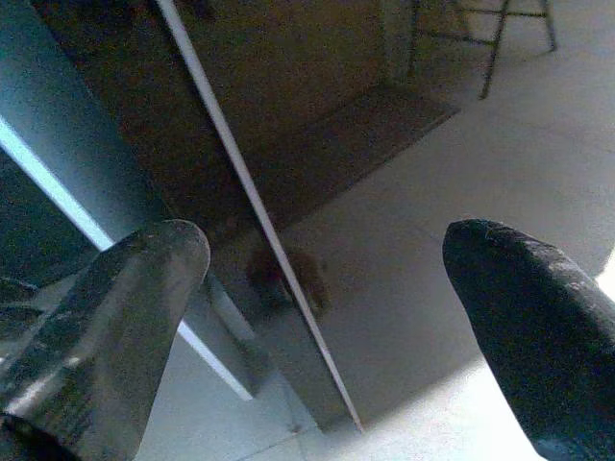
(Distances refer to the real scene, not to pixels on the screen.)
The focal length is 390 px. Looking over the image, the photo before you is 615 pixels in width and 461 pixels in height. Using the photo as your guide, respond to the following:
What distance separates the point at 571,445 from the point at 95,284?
8.3 centimetres

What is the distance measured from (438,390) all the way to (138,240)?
799mm

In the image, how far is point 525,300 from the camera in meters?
0.070

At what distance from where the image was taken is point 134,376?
2.59 inches

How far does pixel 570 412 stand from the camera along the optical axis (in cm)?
6.2

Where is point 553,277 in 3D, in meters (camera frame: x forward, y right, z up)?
(0.068, 0.043, -0.009)

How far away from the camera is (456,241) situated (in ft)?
0.320

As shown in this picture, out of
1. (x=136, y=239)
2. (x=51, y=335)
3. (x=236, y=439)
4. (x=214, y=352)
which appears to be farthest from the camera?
(x=236, y=439)

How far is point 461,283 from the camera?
0.096 metres

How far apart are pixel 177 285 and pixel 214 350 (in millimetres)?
598

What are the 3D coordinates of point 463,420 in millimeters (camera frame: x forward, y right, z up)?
(709, 286, -357)

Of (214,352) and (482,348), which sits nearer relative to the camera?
(482,348)

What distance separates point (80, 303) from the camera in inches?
2.46

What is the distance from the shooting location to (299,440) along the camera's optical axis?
0.761m

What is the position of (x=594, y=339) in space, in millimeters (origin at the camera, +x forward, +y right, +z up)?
(57, 43, -17)

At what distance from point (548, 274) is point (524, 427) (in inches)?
1.23

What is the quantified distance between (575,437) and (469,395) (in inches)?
30.80

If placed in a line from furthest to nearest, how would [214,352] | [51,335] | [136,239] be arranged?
1. [214,352]
2. [136,239]
3. [51,335]

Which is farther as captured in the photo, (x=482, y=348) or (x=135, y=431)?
(x=482, y=348)

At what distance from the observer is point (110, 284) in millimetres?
66

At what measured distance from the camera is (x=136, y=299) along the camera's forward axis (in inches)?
2.64

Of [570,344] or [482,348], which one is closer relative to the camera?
[570,344]
